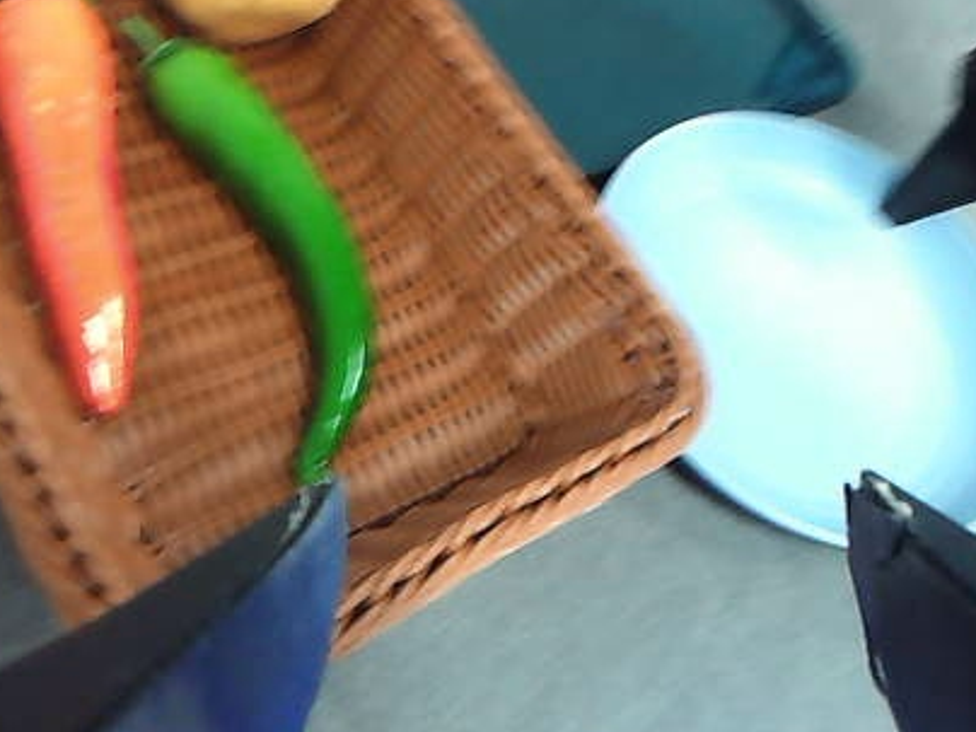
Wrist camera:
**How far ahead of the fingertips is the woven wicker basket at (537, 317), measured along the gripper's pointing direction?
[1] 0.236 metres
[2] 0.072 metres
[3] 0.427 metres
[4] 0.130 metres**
1

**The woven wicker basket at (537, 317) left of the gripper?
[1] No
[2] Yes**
2

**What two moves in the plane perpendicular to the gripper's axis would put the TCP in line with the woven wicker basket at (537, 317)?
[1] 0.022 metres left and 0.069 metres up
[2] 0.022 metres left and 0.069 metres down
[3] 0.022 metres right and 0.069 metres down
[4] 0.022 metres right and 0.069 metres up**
2

